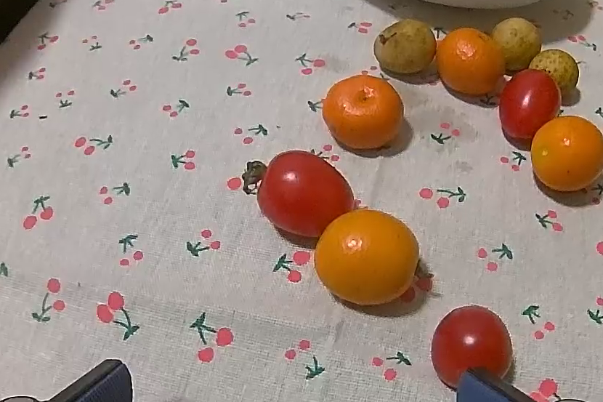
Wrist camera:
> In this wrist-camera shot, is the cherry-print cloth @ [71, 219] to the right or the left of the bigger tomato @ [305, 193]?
left
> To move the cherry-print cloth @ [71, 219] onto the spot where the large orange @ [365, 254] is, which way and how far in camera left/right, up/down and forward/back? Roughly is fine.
right: 5 inches, down: 1 inch and back: 2 inches
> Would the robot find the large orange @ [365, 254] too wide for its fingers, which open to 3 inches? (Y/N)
N
